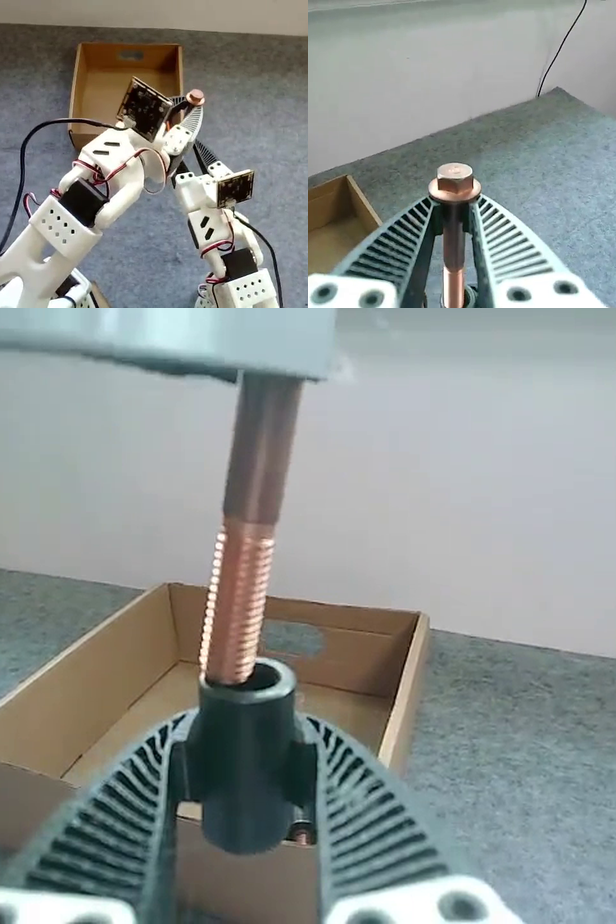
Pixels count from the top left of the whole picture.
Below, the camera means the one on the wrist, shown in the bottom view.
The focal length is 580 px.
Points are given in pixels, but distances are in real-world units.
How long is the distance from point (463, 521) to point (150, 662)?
0.24 m

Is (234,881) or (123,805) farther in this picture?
(234,881)

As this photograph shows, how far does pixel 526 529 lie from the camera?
16.03 inches

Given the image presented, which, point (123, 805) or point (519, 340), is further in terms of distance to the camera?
point (519, 340)

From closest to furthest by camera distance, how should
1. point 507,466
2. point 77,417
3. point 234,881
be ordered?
point 234,881 → point 507,466 → point 77,417

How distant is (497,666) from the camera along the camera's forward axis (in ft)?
1.40

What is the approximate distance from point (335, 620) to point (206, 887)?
184 mm

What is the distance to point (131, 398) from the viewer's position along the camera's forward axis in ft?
1.54

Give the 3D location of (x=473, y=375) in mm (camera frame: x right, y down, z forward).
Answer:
(106, -153, 373)

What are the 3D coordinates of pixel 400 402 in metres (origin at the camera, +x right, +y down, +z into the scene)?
(0.063, -0.146, 0.398)

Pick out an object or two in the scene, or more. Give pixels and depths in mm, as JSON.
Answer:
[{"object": "bolt", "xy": [233, 603], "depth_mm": 95}]

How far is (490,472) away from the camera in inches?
15.68

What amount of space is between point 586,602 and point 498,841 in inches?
7.97

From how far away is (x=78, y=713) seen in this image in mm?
342

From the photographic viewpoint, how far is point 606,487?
37.6cm

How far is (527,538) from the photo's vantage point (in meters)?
0.41

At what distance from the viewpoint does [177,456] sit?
18.87 inches

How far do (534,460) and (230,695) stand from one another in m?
0.35
